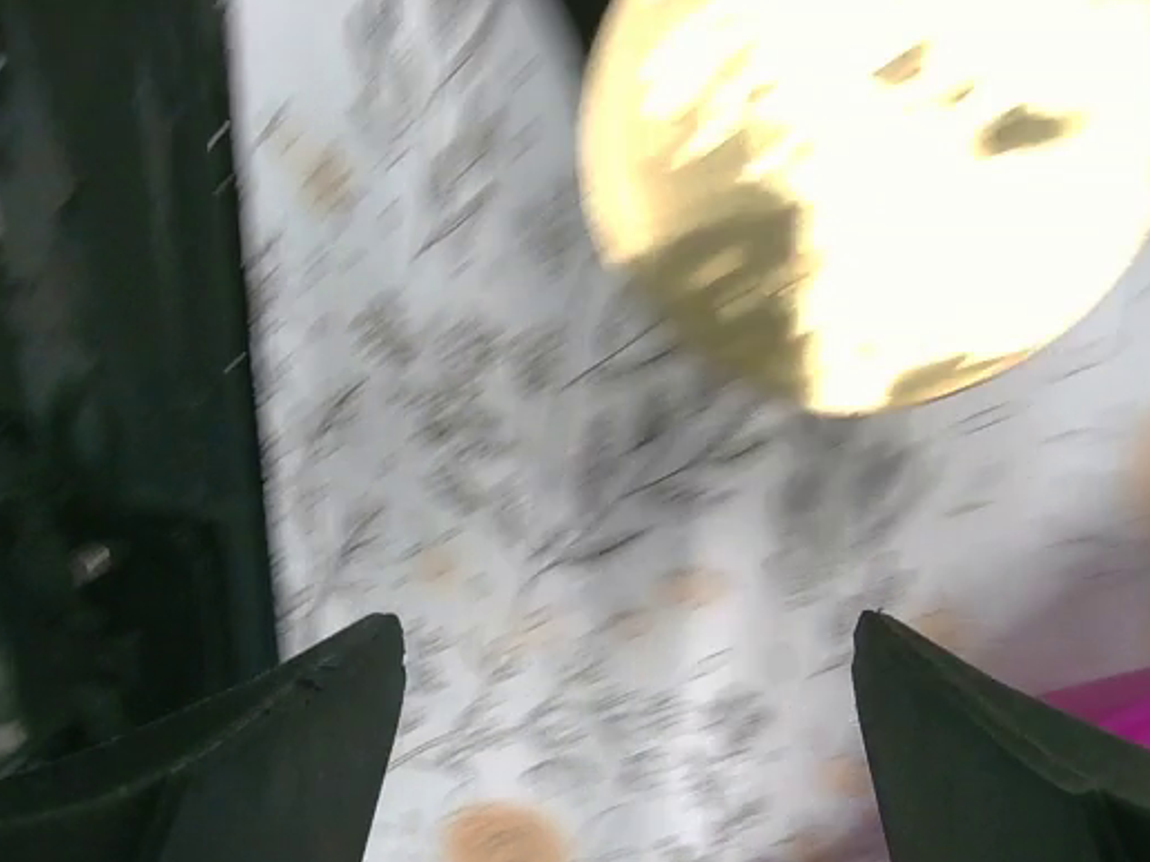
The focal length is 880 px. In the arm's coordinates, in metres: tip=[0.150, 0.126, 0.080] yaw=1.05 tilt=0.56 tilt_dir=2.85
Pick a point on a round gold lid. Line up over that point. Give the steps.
Round gold lid: pixel (870, 183)
Where the gripper would land: (674, 502)
Offset right in the image ≈ 0.035 m
Offset up in the image ≈ 0.072 m
Image right, in the arm's axes = (cos(yaw), sin(yaw)) = (cos(1.05), sin(1.05)) = (0.498, 0.867)
Image up, in the arm's axes = (-sin(yaw), cos(yaw)) = (-0.867, 0.498)
Move = offset right × image right + offset up × image up = 0.035 × (0.498, 0.867) + 0.072 × (-0.867, 0.498) = (-0.045, 0.066) m
New position = tip + move = (0.150, 0.126) + (-0.045, 0.066) = (0.105, 0.192) m
Distance to move = √((-0.045)² + 0.066²) = 0.080 m
Lined up before moving (within 0.02 m)? 0.080 ≥ 0.02, so no
